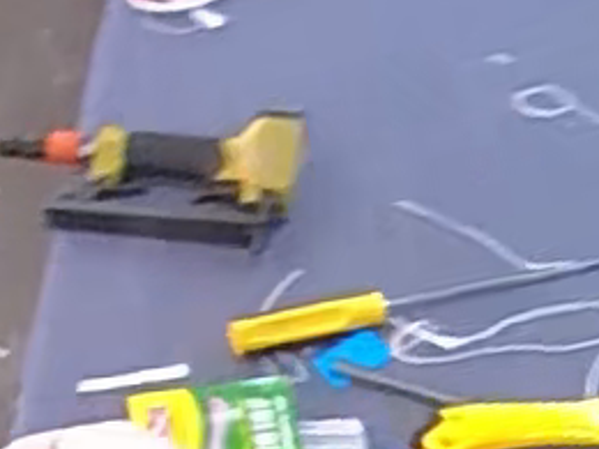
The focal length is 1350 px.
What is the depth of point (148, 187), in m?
1.065
